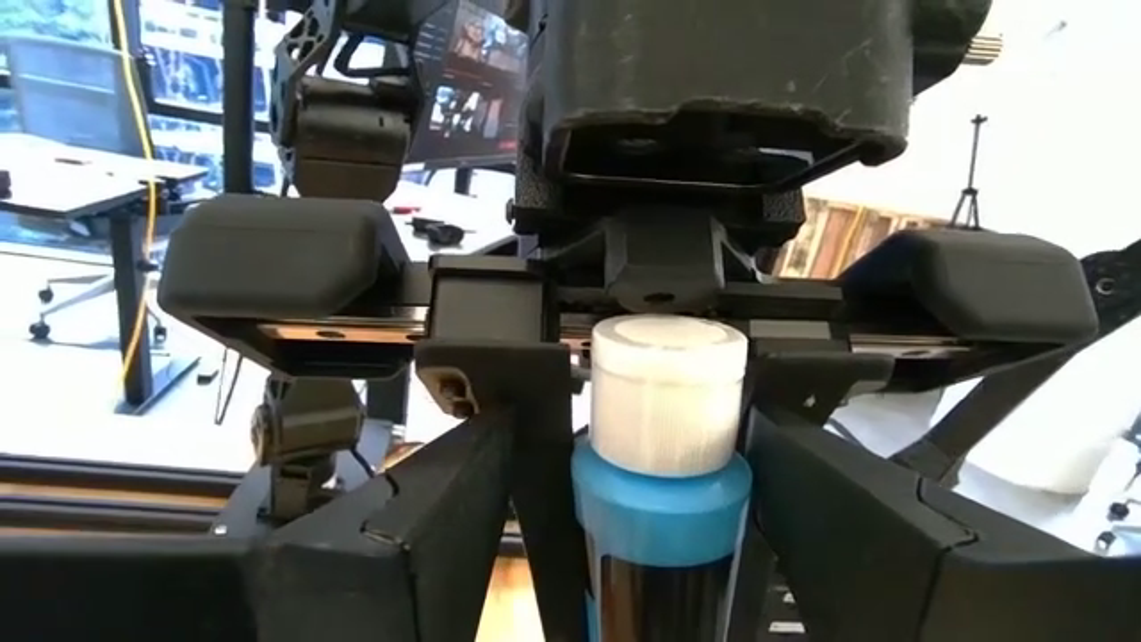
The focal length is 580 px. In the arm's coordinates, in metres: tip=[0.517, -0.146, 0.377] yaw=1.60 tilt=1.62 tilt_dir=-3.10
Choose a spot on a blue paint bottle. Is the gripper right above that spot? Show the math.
Blue paint bottle: pixel (665, 509)
Where the gripper would land: (629, 427)
Offset right in the picture ≈ 0.003 m
Offset up in the picture ≈ -0.024 m
Picture right, in the arm's axes = (cos(yaw), sin(yaw)) = (cos(1.60), sin(1.60)) = (-0.029, 1.000)
Picture up, in the arm's axes = (-sin(yaw), cos(yaw)) = (-1.000, -0.029)
Move = offset right × picture right + offset up × picture up = 0.003 × (-0.029, 1.000) + (-0.024) × (-1.000, -0.029) = (0.024, 0.004) m
New position = tip + move = (0.517, -0.146) + (0.024, 0.004) = (0.541, -0.142) m
Distance to move = √(0.024² + 0.004²) = 0.024 m
Lined up (within 0.02 m)? 0.024 ≥ 0.02, so no
